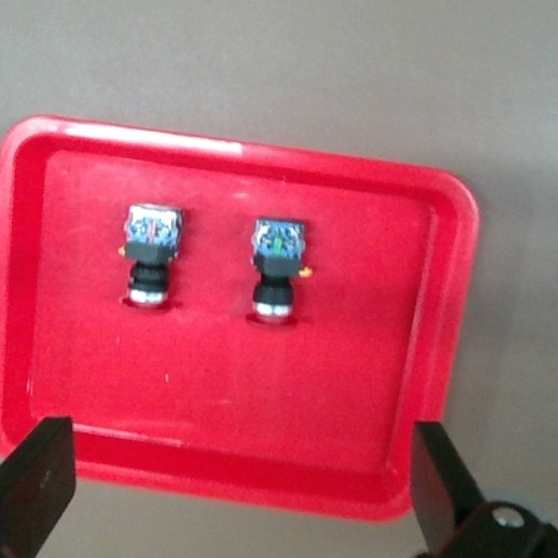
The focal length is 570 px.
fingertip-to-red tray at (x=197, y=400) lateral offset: 5 centimeters to the left.
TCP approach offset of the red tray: 27 centimeters.
